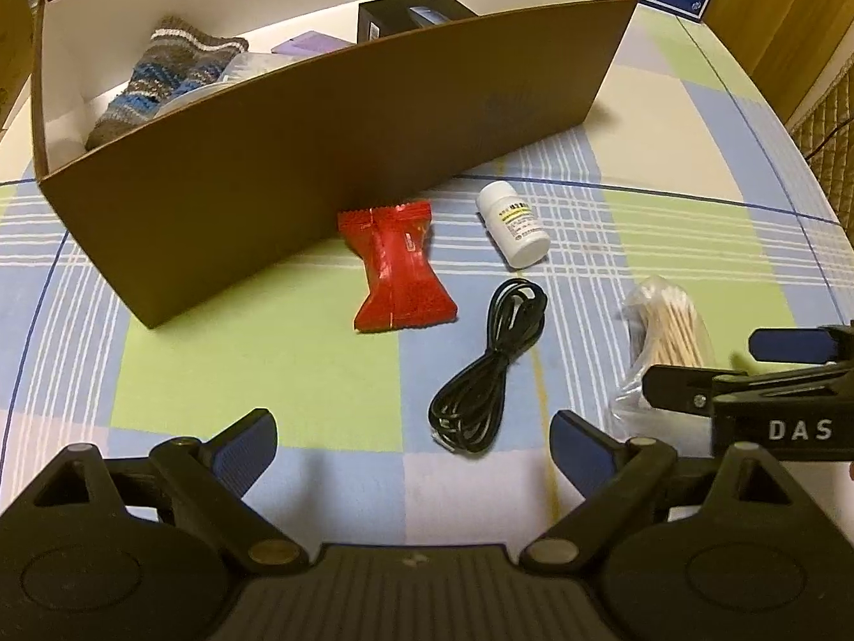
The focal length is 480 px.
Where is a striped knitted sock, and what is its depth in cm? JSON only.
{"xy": [172, 70], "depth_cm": 28.9}
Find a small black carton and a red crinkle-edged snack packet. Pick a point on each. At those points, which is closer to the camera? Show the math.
Small black carton: at (408, 15), depth ≈ 31.4 cm
Red crinkle-edged snack packet: at (398, 267), depth ≈ 22.9 cm
Comparison: 22.9 < 31.4
Closer: red crinkle-edged snack packet
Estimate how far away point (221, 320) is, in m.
0.233
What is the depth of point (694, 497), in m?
0.079
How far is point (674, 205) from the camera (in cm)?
31.2
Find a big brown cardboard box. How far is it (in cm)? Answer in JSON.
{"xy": [311, 150], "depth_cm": 20.0}
